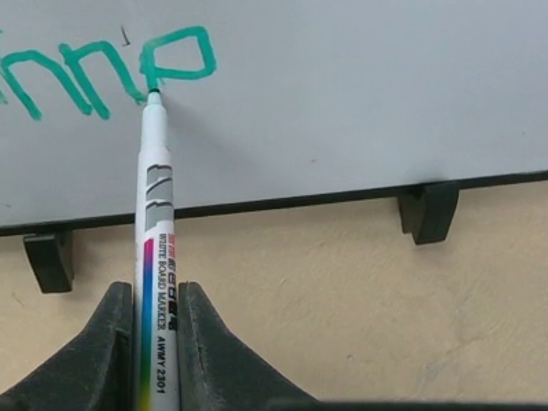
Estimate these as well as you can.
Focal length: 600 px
Point column 481, row 116 has a depth from the camera of twenty-three centimetres.
The additional distance from the camera to point column 501, row 208, beyond point column 473, row 91, is seven centimetres.
The range from the camera to point column 212, row 287 is twenty-six centimetres.
